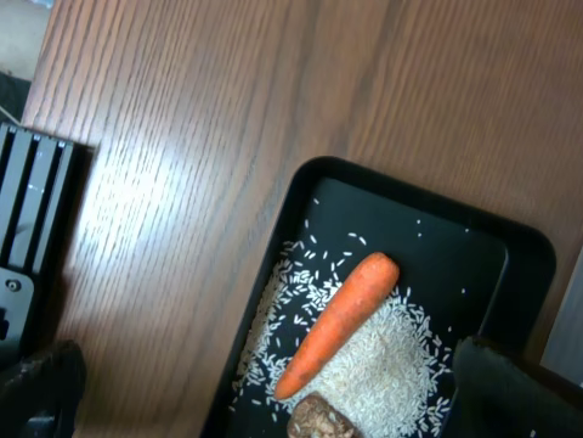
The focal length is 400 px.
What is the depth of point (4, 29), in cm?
110.0
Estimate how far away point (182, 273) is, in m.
0.313
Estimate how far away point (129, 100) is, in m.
0.309
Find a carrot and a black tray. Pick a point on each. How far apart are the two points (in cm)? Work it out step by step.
Carrot: pixel (368, 285), depth ≈ 27.8 cm
Black tray: pixel (459, 248), depth ≈ 29.9 cm
Offset across the image ≈ 7.8 cm
Depth offset = 29.9 - 27.8 = 2.1 cm
Straight-line distance = √(offset across the image² + depth offset²) = √(7.8² + 2.1²) = 8.1 cm
